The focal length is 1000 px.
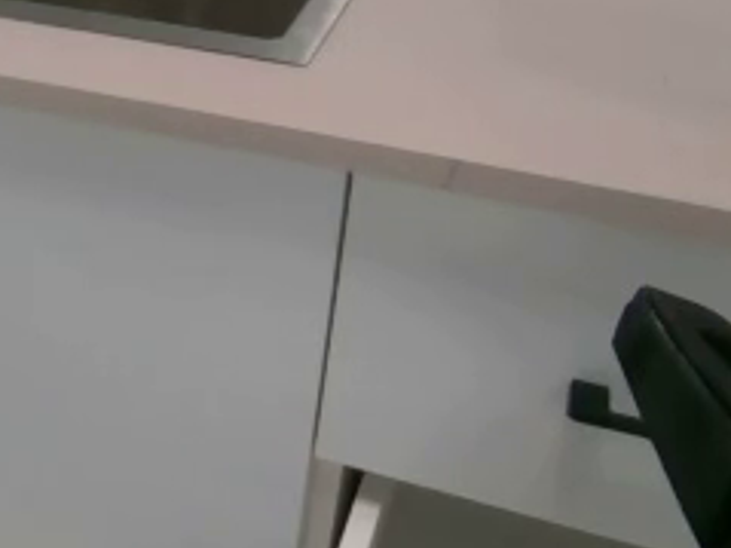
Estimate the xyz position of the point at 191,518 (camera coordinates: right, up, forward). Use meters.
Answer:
(-0.127, -0.178, 0.706)

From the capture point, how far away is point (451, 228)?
0.54m

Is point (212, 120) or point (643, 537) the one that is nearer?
point (212, 120)

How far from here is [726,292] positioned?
526 mm

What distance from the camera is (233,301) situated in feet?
1.94

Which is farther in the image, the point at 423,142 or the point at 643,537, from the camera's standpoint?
the point at 643,537

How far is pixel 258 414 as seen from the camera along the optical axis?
2.090 feet

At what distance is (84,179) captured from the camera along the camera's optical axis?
1.854 feet

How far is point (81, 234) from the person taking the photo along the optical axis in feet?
1.93

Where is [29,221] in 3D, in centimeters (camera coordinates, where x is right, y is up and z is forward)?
(-20.4, 3.3, 59.0)

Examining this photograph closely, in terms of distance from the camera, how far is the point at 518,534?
2.737ft

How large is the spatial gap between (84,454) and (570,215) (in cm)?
38.1

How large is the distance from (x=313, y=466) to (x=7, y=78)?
311 mm

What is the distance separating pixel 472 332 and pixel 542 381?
0.05m

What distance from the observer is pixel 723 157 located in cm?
52.4

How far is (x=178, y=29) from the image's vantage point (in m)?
0.59

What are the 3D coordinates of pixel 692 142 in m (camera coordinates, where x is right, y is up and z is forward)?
(0.155, 0.062, 0.536)

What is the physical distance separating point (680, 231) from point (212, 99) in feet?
0.76

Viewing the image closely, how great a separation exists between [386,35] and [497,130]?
0.13 meters

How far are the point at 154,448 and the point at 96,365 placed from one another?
0.246 ft

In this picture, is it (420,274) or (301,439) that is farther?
(301,439)
